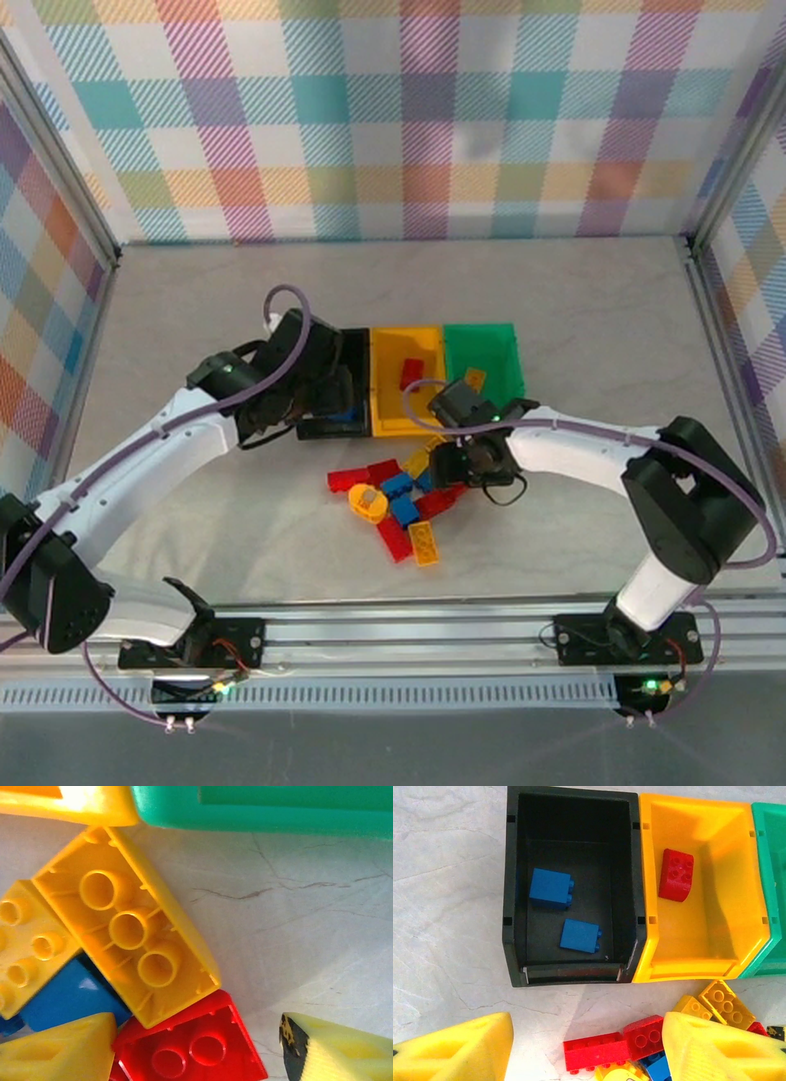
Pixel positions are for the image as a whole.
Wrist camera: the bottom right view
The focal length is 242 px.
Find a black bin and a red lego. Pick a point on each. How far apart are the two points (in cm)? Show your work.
Black bin: at (571, 887), depth ≈ 25.7 cm
Red lego: at (675, 875), depth ≈ 28.1 cm
Gap across the image ≈ 12.1 cm
Depth gap = 28.1 - 25.7 = 2.4 cm
Straight-line distance = sqrt(gap across the image^2 + depth gap^2) = sqrt(12.1^2 + 2.4^2) = 12.3 cm
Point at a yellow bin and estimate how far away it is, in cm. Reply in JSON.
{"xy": [700, 890], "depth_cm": 30.5}
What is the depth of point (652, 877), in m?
0.216
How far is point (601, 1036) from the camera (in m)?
0.263
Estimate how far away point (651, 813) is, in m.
0.240
